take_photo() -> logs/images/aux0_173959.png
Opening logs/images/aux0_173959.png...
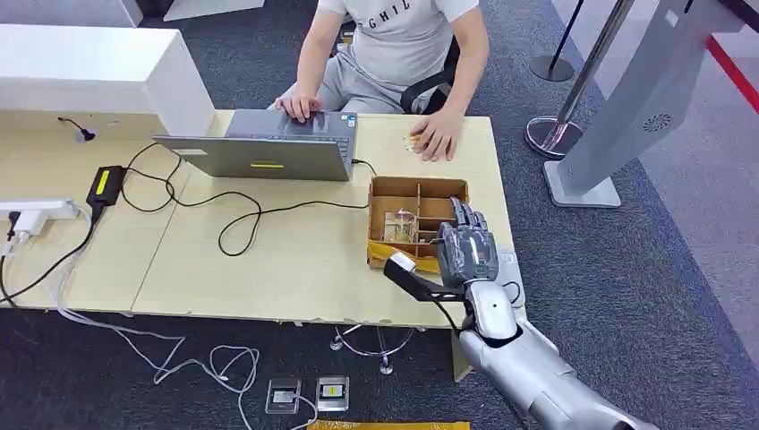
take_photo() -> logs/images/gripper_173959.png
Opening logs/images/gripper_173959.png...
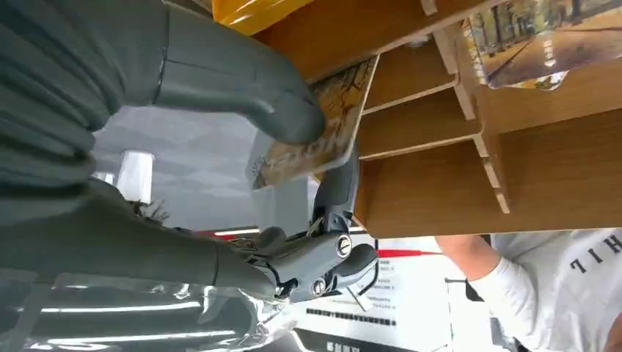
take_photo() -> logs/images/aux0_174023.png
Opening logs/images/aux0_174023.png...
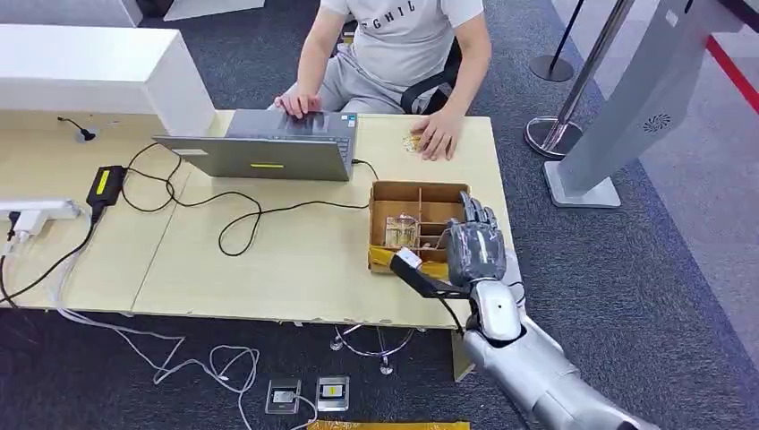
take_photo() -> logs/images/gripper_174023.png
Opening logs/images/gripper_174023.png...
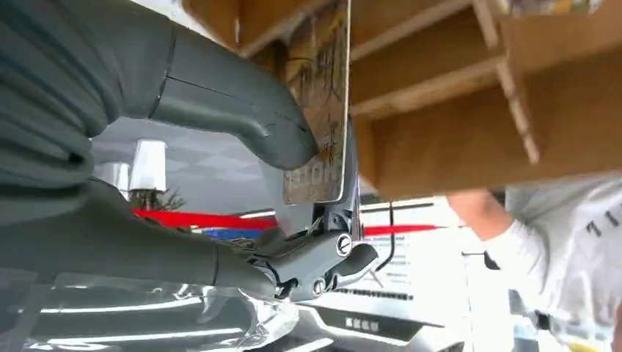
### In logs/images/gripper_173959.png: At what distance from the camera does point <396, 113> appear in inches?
approximately 6.4 inches

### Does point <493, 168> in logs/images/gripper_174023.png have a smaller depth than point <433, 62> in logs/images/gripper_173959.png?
no

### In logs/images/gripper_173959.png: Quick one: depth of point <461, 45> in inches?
approximately 5.3 inches

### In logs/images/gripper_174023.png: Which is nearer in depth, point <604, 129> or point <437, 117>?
point <604, 129>

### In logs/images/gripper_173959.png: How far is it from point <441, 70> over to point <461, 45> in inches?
approximately 0.9 inches

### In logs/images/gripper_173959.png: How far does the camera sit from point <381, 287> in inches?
approximately 211.0 inches

